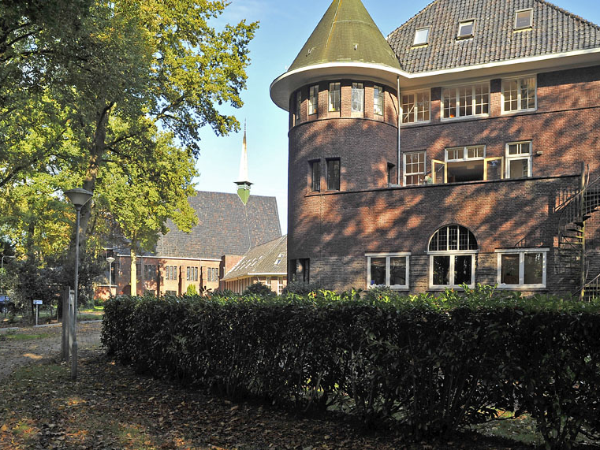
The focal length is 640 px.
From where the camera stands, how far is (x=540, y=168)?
89.6 ft

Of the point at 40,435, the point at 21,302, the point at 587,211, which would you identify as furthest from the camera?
the point at 21,302

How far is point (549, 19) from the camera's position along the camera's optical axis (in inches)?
1119

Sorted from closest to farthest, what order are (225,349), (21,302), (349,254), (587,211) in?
(225,349), (587,211), (349,254), (21,302)

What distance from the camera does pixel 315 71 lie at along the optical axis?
28.0 m

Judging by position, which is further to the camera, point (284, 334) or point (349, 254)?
point (349, 254)

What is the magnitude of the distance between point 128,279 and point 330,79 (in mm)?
49149

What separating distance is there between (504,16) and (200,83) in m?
14.8

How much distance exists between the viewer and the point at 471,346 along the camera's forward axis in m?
7.18

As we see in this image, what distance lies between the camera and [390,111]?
1156 inches

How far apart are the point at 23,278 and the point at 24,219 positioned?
4.39 m

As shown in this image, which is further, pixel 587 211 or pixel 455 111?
pixel 455 111

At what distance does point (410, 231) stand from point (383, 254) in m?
1.53

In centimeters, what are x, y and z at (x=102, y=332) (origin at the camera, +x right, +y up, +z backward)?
(-556, -303, -1806)

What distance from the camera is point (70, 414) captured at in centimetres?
1036

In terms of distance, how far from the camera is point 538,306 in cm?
684

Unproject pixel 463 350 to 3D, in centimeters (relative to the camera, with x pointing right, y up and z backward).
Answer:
(187, -143, -726)

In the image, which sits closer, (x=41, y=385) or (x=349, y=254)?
(x=41, y=385)

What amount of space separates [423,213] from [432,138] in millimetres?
5773

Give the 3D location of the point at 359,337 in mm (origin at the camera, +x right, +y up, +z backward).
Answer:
(771, -1467, -8292)

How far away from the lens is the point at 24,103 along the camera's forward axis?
23217mm

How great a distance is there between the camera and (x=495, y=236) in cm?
2373

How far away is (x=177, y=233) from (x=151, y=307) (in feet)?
206
